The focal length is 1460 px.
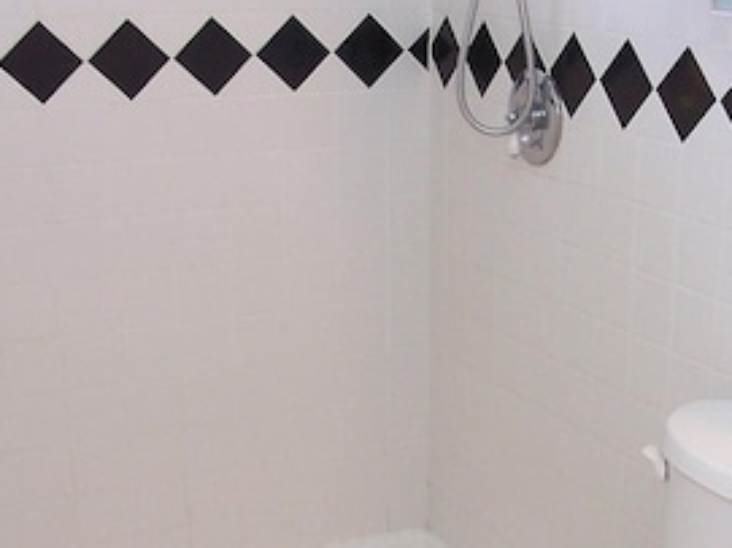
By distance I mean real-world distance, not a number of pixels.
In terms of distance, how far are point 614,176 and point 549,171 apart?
19 cm

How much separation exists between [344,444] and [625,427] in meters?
0.79

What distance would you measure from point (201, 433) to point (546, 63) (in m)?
0.99

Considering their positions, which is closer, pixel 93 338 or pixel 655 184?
pixel 655 184

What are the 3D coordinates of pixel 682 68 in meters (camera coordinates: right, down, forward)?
(0.46, -0.30, 2.09)

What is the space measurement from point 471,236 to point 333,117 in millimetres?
342

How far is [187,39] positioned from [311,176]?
34 cm

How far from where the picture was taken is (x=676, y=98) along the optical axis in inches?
83.3

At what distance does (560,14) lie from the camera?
2387mm

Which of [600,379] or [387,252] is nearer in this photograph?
[600,379]

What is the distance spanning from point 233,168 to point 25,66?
1.32ft

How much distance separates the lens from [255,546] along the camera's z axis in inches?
116

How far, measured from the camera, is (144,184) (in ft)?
8.86

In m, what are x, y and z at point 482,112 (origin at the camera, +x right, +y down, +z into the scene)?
(0.21, -0.29, 2.68)

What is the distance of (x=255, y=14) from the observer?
270cm

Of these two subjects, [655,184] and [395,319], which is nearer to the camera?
[655,184]

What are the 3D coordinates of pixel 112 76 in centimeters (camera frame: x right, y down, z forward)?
(-44, -34, 263)

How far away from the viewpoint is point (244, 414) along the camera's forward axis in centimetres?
287

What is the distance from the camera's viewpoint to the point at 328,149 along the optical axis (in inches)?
111

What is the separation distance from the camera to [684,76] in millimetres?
2091

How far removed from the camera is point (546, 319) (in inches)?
99.3
